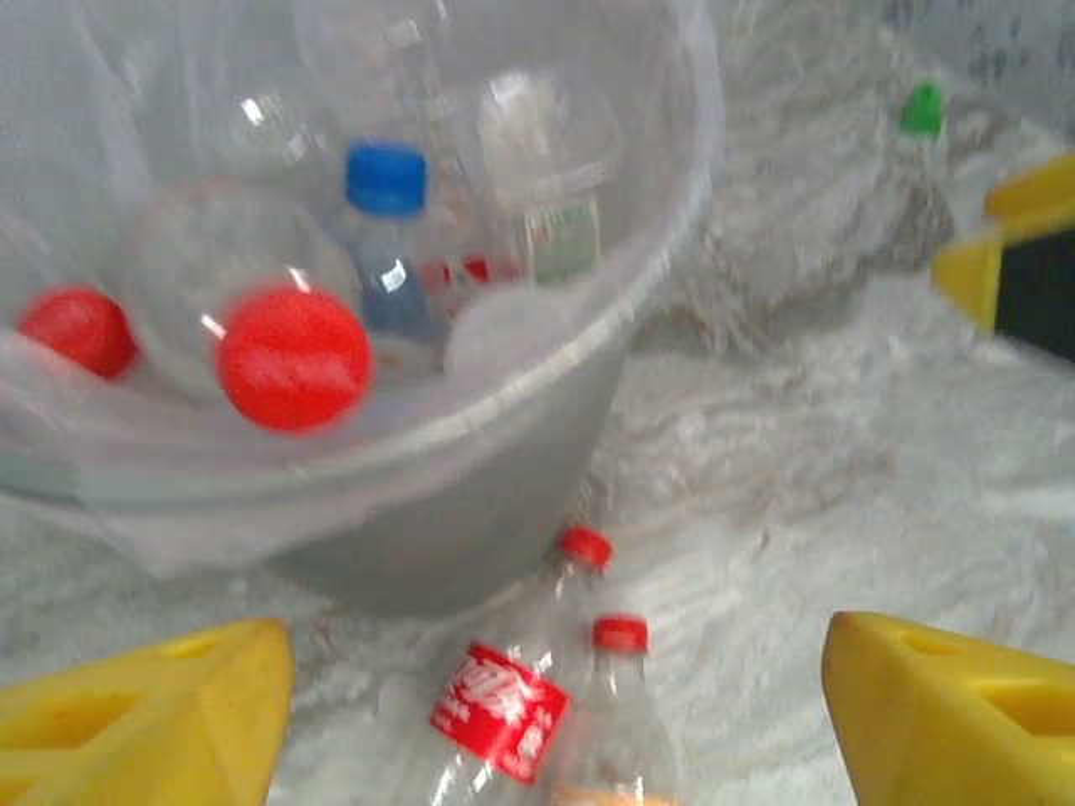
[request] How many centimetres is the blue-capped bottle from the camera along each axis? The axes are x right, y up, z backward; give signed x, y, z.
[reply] [-6.2, 6.6, -24.6]
